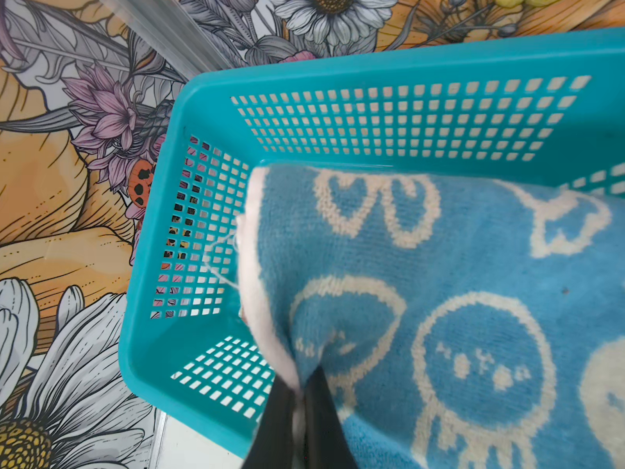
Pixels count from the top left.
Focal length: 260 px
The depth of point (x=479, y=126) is 7.9 inches.
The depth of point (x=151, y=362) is 8.8 inches.
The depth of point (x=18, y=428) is 9.1 inches.
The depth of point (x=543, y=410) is 4.1 inches.
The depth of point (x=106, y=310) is 11.4 inches.
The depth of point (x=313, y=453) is 2.4 inches.
